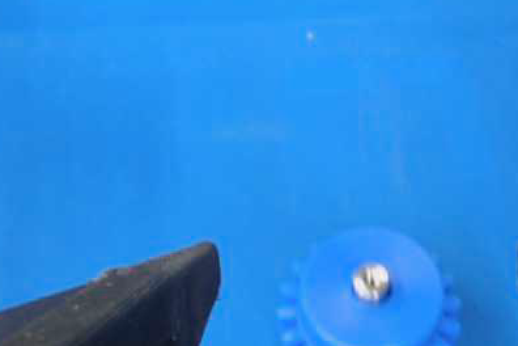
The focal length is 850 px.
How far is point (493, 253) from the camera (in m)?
0.341
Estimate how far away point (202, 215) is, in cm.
34.3
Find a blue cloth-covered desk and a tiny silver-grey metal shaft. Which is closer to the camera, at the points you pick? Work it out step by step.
Blue cloth-covered desk: at (379, 58), depth ≈ 39.1 cm
Tiny silver-grey metal shaft: at (369, 281), depth ≈ 28.2 cm
Depths: 28.2 < 39.1
Answer: tiny silver-grey metal shaft
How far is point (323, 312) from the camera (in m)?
0.279
